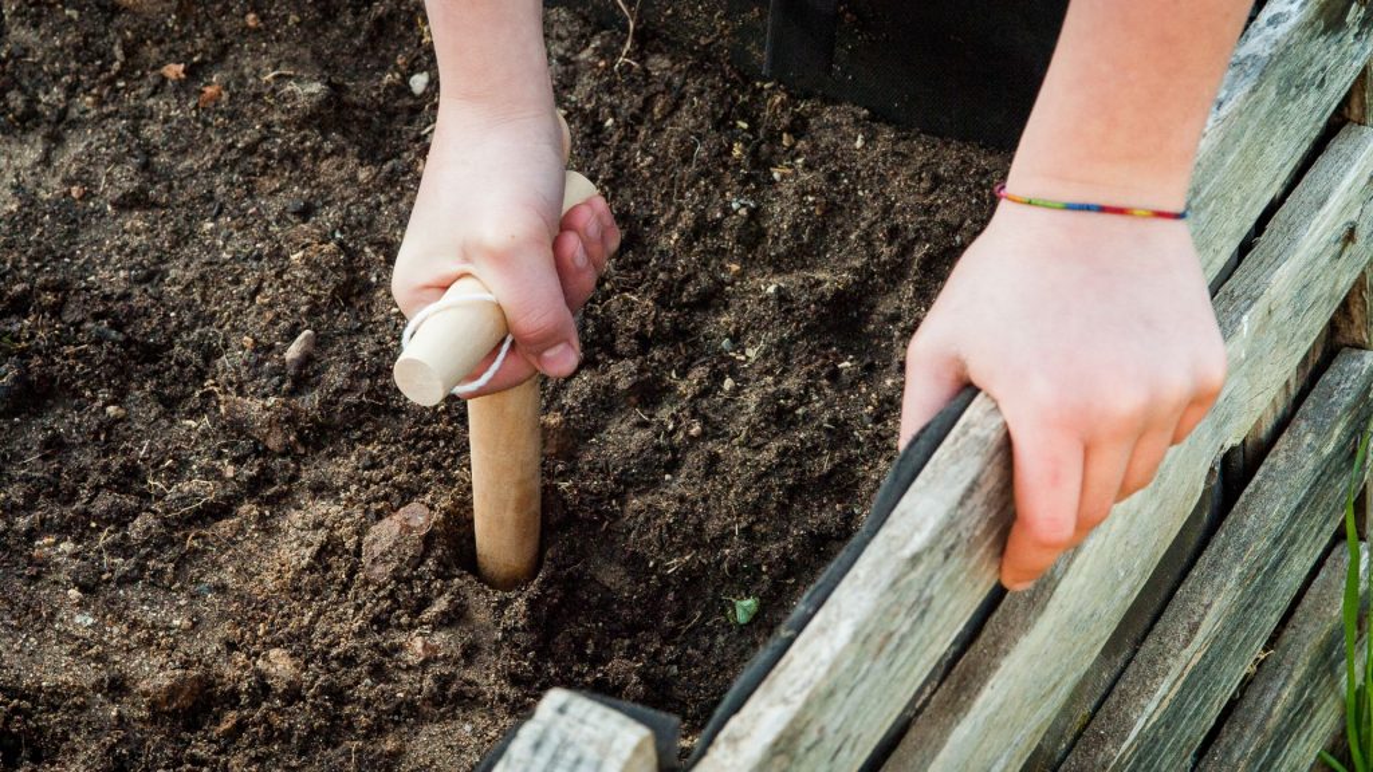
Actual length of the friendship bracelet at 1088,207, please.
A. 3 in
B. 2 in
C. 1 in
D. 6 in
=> B.
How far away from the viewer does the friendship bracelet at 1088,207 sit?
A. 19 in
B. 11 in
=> A.
